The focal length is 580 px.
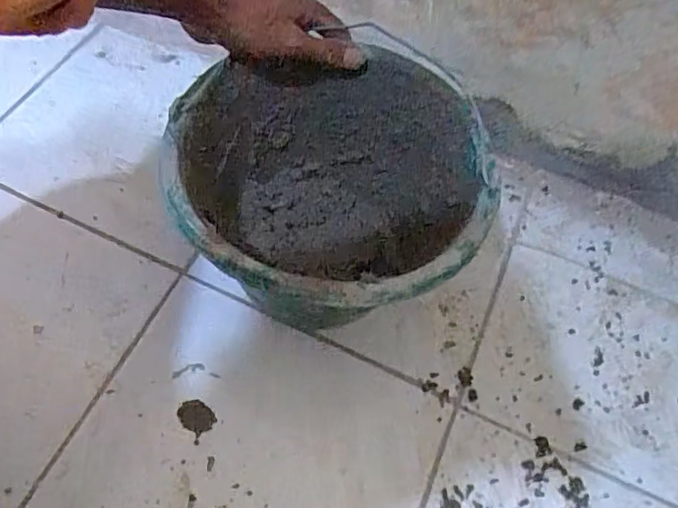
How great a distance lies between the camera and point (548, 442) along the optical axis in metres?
0.554

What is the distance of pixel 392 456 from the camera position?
0.533 m

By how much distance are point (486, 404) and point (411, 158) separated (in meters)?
0.252

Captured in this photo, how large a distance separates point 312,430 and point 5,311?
323 millimetres

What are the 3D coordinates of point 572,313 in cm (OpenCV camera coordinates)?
(24.6, 6.3, 63.4)

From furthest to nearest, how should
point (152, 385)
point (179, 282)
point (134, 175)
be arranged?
1. point (134, 175)
2. point (179, 282)
3. point (152, 385)

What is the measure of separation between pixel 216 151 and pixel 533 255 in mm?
369

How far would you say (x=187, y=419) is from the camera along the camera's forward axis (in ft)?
1.730

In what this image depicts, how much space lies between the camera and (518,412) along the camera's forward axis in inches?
22.31

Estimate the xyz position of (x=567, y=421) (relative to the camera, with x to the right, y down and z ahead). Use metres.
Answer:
(0.216, 0.158, 0.567)

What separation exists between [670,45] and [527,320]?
291 mm

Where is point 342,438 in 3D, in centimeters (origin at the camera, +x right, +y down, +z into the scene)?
(0.3, 17.0, 53.8)

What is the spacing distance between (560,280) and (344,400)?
0.279 metres

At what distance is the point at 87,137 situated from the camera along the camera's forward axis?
705 mm

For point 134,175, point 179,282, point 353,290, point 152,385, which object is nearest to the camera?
point 353,290

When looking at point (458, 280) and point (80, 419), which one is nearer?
point (80, 419)

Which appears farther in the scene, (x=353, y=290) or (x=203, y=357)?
(x=203, y=357)

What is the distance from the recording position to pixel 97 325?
56.5cm

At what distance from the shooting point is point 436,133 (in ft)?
1.877

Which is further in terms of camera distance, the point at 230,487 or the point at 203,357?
the point at 203,357

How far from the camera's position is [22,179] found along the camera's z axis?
2.126ft

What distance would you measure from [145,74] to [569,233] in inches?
22.39

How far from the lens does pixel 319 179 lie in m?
0.641
